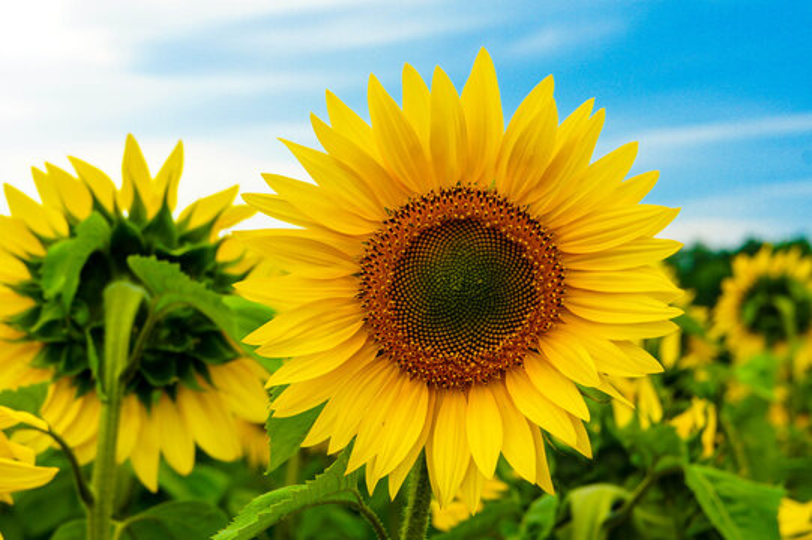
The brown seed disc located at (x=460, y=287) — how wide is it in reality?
about 10.4 cm
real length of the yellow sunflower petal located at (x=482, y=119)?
about 6.5 cm
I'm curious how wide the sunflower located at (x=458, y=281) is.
about 22.2 cm
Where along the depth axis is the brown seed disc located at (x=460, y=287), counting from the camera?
about 71.0 cm
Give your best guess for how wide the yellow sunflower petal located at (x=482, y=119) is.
about 1.8 cm
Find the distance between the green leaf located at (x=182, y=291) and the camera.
about 78.4 cm
